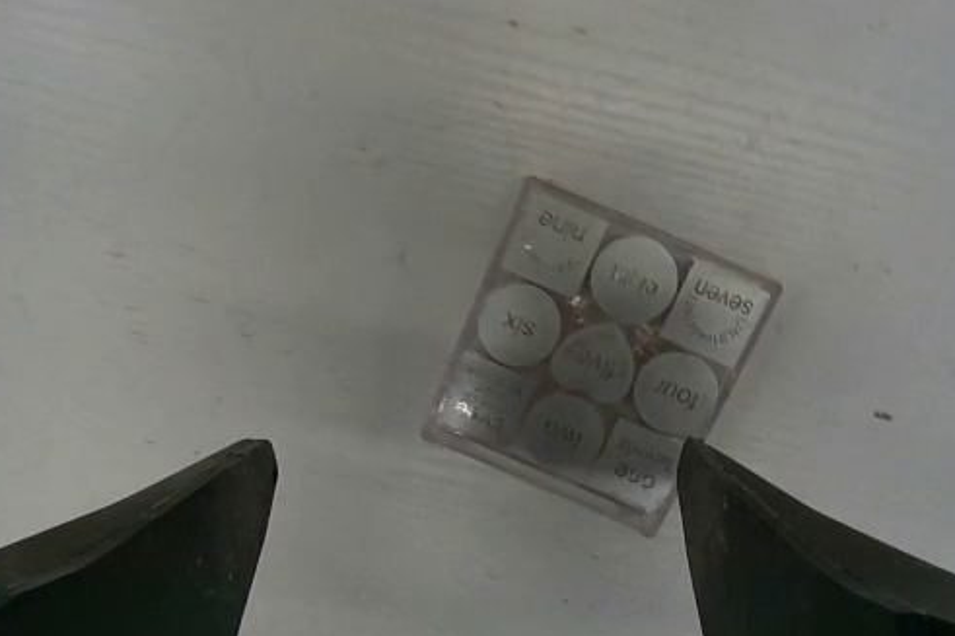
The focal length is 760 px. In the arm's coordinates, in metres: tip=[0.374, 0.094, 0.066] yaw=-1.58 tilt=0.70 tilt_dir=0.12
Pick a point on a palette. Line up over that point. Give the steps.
Palette: pixel (607, 337)
Going straight down, the gripper lands at: (499, 412)
Offset right in the image ~ 0.026 m
Offset up in the image ~ 0.019 m
Image right, in the arm's axes = (cos(yaw), sin(yaw)) = (cos(-1.58), sin(-1.58)) = (-0.009, -1.000)
Image up, in the arm's axes = (-sin(yaw), cos(yaw)) = (1.000, -0.009)
Move = offset right * image right + offset up * image up = 0.026 * (-0.009, -1.000) + 0.019 * (1.000, -0.009) = (0.019, -0.026) m
New position = tip + move = (0.374, 0.094) + (0.019, -0.026) = (0.393, 0.068) m
Distance to move = sqrt(0.019**2 + (-0.026)**2) = 0.032 m
Lined up before moving (within 0.02 m)? 0.032 >= 0.02, so no
